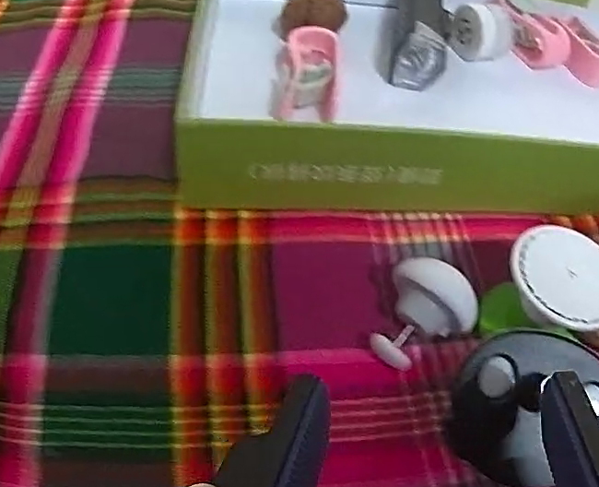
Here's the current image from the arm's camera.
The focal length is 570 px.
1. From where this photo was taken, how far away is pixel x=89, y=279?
163 mm or so.
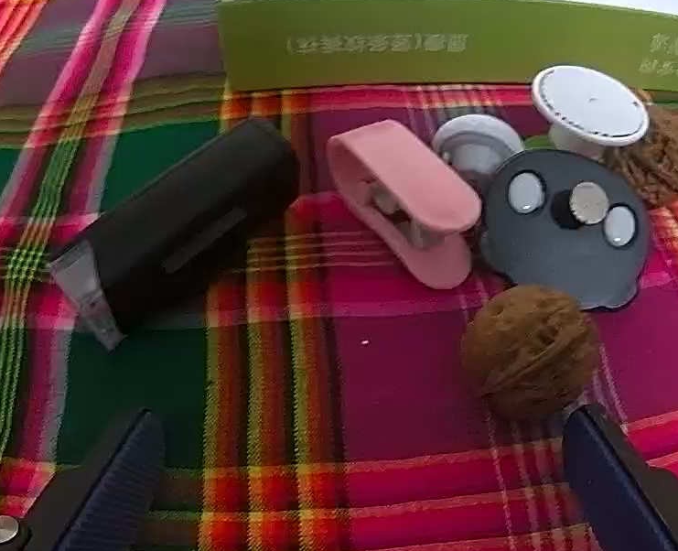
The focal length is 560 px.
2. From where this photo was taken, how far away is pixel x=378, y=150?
139 mm or so.
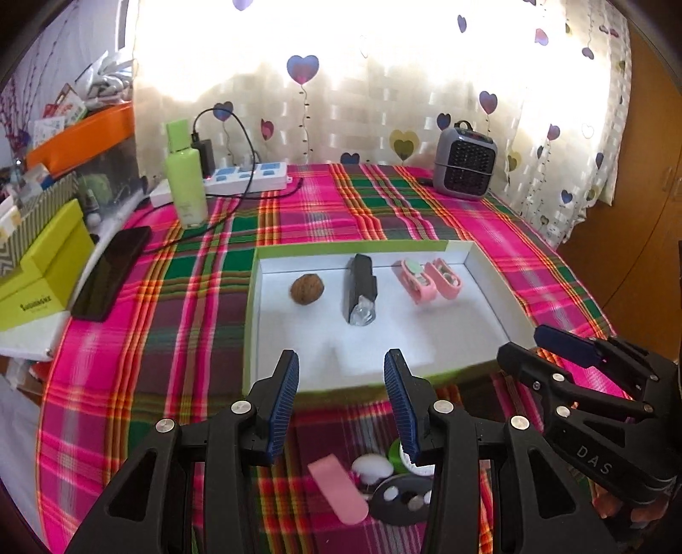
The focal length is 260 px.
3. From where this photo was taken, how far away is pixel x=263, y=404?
78 mm or so.
